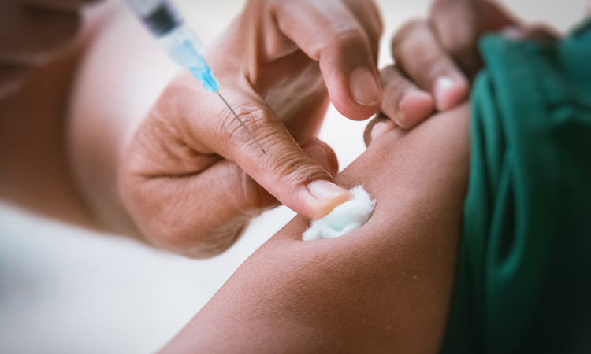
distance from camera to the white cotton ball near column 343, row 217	7.1in
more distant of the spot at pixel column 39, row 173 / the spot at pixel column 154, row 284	The spot at pixel column 39, row 173
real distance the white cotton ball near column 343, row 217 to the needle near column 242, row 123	2.2in
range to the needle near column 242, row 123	6.3in
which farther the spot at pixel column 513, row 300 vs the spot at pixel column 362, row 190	The spot at pixel column 513, row 300
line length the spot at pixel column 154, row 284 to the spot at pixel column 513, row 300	6.9in
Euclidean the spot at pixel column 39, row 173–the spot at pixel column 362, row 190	5.4in
